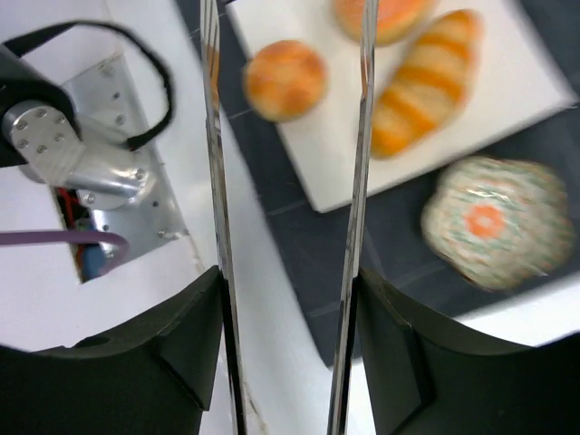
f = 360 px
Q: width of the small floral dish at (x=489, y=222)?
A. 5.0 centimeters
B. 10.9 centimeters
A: B
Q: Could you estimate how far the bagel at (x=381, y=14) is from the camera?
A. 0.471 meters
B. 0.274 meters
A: B
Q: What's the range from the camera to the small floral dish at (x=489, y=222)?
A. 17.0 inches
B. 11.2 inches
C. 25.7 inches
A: B
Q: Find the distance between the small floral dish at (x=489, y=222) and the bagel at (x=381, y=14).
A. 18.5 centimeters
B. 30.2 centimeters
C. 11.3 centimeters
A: A
